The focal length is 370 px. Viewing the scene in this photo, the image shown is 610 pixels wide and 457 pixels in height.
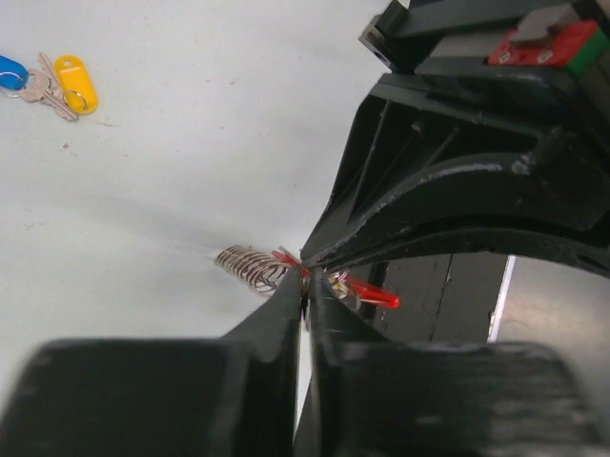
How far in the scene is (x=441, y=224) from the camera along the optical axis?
0.117 m

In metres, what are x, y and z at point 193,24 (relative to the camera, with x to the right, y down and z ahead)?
(-0.098, -0.178, 0.317)

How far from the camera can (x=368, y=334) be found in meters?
0.082

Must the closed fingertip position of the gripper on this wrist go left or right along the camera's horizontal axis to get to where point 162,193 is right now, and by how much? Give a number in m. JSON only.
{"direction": "left", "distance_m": 0.120}

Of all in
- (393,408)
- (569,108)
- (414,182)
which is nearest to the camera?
(393,408)

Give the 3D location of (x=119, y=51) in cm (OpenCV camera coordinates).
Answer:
(-15.7, -14.9, 30.6)

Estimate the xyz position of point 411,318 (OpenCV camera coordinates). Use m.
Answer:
(0.096, 0.081, 0.347)

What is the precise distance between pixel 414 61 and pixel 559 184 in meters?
0.075

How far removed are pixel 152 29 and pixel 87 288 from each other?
222 millimetres

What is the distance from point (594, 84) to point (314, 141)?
11.12 inches

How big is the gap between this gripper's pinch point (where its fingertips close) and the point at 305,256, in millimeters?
18

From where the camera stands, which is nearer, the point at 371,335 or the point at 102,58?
the point at 371,335

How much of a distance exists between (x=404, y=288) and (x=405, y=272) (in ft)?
0.047

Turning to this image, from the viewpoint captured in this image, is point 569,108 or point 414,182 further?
point 414,182

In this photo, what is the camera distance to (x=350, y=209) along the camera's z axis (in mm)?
149

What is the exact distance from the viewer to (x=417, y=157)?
12.0 cm

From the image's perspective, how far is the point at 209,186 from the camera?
0.318 m

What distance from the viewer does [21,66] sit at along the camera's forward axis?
290mm

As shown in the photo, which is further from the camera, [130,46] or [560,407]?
[130,46]

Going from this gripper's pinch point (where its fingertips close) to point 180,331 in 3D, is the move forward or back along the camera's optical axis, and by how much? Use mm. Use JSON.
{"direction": "forward", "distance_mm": 164}

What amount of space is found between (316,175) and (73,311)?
0.759 feet

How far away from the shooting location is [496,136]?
7.9 cm

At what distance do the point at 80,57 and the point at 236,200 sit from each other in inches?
6.73

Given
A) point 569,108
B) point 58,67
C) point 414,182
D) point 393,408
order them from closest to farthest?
point 393,408 → point 569,108 → point 414,182 → point 58,67

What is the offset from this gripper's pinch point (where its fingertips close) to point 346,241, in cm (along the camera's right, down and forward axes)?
(1.6, -1.4, -0.9)

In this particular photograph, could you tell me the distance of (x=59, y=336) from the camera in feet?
0.973

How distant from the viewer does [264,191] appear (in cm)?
32.6
